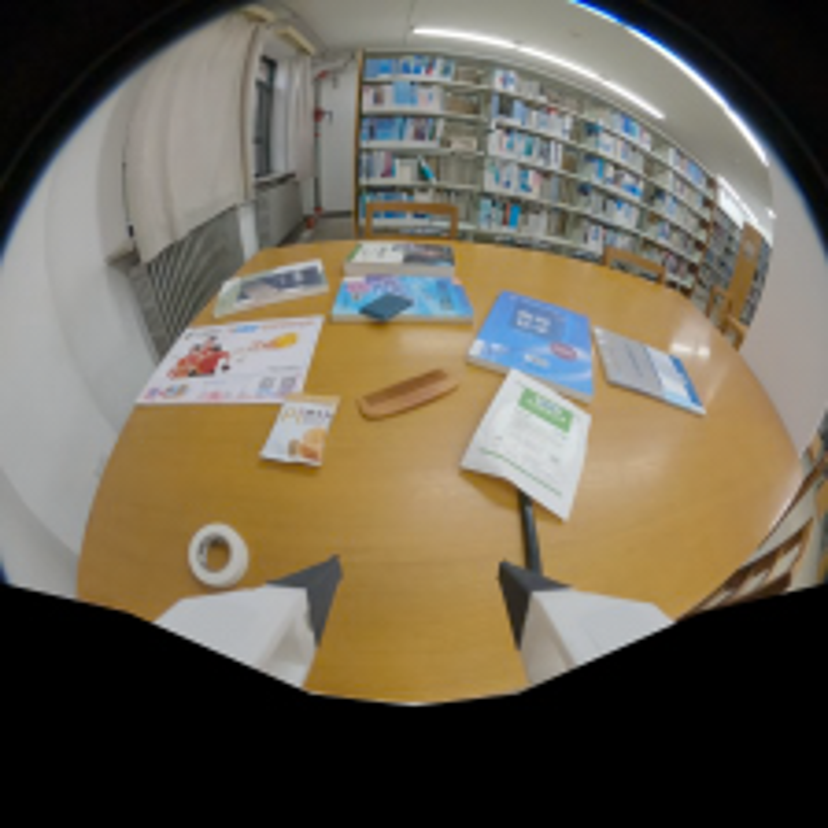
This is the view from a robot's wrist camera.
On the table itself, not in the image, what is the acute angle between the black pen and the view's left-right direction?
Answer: around 89 degrees
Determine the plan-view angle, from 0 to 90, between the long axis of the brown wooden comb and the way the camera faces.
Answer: around 57 degrees
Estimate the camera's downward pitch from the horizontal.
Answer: around 46 degrees
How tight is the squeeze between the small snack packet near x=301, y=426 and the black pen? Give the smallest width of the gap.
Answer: around 213 millimeters
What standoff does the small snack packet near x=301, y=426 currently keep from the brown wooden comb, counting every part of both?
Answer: around 29 millimeters
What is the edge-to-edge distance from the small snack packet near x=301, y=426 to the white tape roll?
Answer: around 95 millimeters
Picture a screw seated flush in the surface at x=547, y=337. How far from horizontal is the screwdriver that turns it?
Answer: around 90 degrees
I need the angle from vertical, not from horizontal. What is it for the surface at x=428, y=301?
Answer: around 89 degrees
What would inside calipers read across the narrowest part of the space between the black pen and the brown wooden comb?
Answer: around 160 millimeters
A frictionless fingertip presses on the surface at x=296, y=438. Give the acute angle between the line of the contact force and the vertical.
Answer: around 2 degrees
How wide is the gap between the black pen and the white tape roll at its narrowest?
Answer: around 264 millimeters
